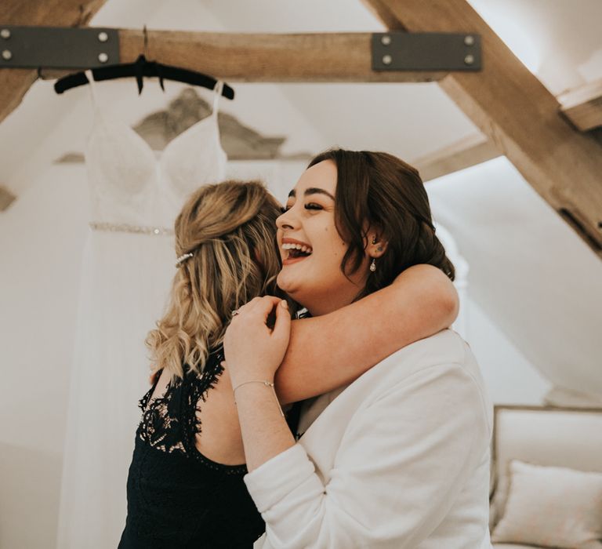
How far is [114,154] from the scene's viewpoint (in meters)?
1.86

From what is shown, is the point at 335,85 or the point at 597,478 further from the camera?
the point at 335,85

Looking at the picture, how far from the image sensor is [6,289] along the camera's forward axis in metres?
3.71

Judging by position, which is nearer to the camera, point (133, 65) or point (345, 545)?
point (345, 545)

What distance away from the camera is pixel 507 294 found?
3.73 m

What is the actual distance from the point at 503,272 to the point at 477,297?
59cm

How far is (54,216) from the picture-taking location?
3.77 m

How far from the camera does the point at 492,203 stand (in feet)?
10.2

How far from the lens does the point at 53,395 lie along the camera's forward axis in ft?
12.2

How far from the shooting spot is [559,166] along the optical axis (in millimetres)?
1858

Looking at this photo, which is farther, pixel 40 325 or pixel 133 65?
pixel 40 325

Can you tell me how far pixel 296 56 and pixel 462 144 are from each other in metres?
1.17

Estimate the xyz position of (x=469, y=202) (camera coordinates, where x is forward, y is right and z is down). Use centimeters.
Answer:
(329, 89, -38)

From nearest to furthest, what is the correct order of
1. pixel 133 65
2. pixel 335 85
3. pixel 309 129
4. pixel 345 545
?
pixel 345 545
pixel 133 65
pixel 335 85
pixel 309 129

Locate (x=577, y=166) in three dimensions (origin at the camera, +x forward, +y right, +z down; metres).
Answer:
(1.87, 0.83, -0.32)

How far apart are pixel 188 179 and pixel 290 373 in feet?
3.32

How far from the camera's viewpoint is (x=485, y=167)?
9.42 feet

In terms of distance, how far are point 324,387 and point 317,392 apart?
2cm

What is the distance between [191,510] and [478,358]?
132 inches

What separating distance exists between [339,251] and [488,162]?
1.84 m

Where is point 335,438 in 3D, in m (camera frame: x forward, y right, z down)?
(1.05, 0.06, 0.28)

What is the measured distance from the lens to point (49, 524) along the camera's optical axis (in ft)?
12.1

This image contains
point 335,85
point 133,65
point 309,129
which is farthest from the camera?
point 309,129
